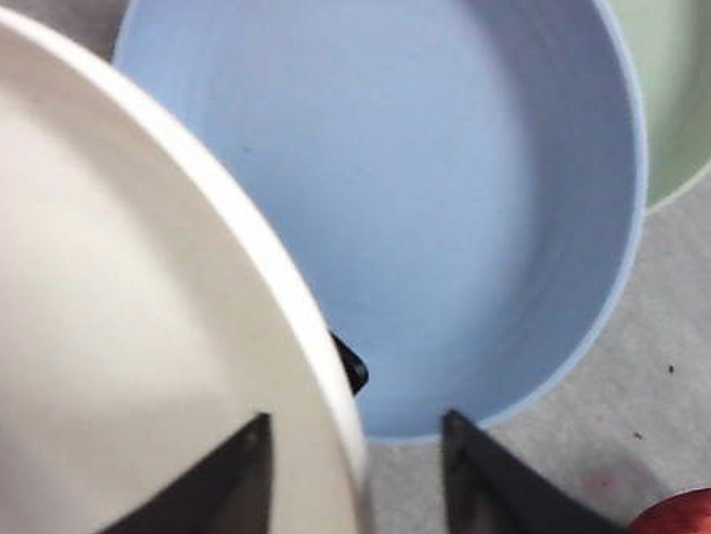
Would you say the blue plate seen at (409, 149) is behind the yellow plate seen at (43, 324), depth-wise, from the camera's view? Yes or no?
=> yes
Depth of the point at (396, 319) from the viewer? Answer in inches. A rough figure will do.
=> 11 inches
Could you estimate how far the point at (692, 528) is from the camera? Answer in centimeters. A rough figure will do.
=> 28 centimeters
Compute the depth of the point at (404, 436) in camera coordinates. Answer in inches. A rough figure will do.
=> 10 inches
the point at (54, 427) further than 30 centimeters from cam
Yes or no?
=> no
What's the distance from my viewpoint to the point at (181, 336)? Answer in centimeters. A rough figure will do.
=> 16 centimeters
